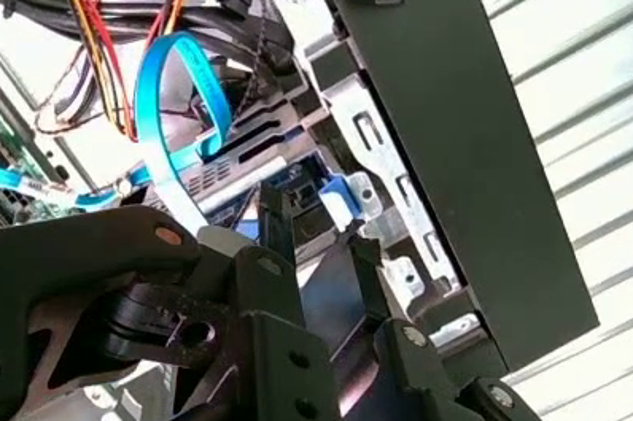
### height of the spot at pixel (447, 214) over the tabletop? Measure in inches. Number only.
7

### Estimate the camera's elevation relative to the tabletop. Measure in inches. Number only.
14

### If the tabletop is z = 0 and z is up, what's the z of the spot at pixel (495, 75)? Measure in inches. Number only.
7

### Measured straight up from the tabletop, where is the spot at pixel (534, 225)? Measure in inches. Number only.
7

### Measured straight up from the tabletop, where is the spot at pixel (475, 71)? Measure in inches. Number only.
7

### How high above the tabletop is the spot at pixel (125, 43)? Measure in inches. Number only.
2

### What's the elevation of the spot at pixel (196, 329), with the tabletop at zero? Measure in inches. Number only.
10

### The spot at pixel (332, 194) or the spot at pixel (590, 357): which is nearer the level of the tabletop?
spot at pixel (590, 357)

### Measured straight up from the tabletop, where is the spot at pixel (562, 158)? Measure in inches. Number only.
0

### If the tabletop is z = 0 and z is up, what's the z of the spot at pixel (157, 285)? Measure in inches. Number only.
10

